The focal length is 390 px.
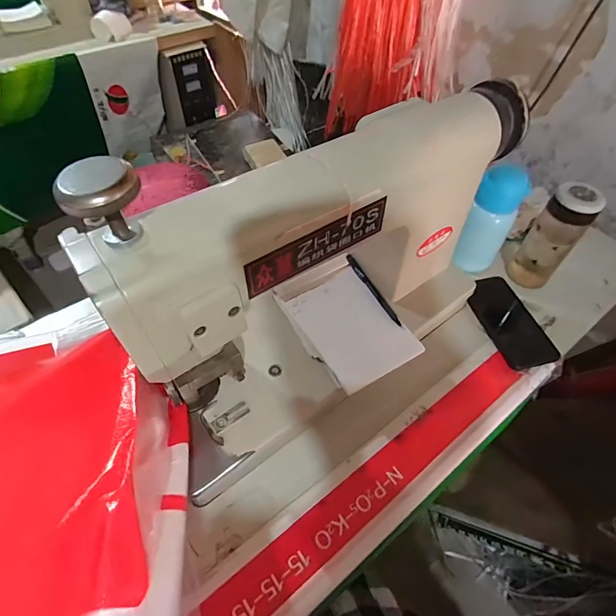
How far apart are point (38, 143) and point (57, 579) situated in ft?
4.837

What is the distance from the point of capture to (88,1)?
126.2 centimetres

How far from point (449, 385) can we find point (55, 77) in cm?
142.1

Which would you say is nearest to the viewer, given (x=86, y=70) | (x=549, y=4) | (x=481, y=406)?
(x=481, y=406)

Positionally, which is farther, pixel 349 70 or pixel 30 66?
pixel 30 66

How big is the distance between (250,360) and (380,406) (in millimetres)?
320

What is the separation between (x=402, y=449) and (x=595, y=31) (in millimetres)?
817

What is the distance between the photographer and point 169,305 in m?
0.295

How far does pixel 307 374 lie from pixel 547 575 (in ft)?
2.473

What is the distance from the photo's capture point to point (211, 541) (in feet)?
1.392

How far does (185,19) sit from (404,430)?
161.3 cm

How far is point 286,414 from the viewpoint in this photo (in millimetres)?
460

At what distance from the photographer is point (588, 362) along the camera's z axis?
919 millimetres

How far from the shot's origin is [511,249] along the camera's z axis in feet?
2.251

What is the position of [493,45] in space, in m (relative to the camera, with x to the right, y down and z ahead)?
(0.400, -0.567, 0.831)

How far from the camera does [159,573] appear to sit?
0.301m

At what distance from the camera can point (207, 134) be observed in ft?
4.799

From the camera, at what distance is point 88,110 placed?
1.316m

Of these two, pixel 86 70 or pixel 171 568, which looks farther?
pixel 86 70

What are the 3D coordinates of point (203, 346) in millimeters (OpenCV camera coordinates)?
(-91, 34, 337)

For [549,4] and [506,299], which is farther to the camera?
[549,4]

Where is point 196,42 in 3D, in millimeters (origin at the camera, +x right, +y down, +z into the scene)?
(-402, -957, 1387)

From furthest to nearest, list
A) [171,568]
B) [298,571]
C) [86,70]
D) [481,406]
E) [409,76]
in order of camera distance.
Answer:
[86,70]
[409,76]
[481,406]
[298,571]
[171,568]
